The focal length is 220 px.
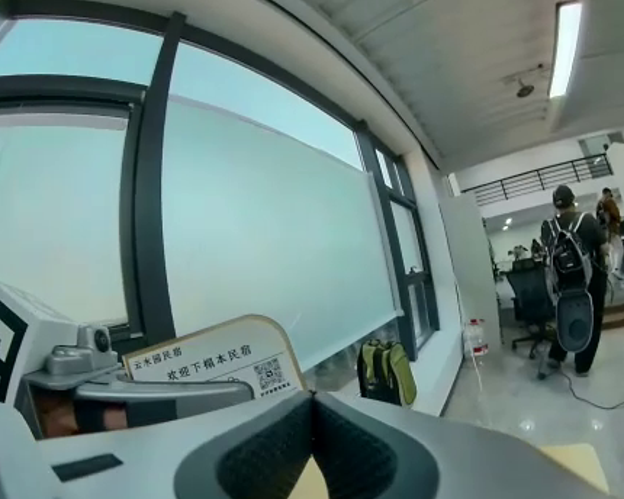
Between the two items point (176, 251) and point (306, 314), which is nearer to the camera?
point (176, 251)

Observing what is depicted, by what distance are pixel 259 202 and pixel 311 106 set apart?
44.36 inches

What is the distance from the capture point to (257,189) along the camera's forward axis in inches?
38.47

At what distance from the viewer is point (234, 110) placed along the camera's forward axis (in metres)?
1.026

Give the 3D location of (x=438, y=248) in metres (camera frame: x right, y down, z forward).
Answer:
(1.400, -0.042, 2.231)

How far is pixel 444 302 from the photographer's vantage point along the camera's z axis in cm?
212.4

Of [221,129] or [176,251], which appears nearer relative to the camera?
[176,251]

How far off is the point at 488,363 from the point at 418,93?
2826 mm

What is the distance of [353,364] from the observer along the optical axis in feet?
4.028

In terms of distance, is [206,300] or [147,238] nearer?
[147,238]

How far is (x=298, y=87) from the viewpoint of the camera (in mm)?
1454

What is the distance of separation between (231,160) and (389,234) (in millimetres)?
1311

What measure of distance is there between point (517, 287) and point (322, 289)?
2535mm

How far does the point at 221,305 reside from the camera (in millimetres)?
714

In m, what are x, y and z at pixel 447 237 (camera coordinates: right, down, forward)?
(1.487, -0.174, 2.200)

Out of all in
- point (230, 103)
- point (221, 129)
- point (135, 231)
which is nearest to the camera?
point (135, 231)

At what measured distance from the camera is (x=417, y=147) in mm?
2455

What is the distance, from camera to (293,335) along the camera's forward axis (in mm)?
894

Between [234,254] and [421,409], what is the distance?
3.965ft

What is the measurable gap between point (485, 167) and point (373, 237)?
7.320 m

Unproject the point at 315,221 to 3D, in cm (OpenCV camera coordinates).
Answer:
(1.9, -15.5, 120.1)

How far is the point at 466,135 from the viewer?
2.584 meters

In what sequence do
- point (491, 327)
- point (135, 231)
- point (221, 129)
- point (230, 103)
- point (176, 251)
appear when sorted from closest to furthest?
1. point (135, 231)
2. point (176, 251)
3. point (221, 129)
4. point (230, 103)
5. point (491, 327)
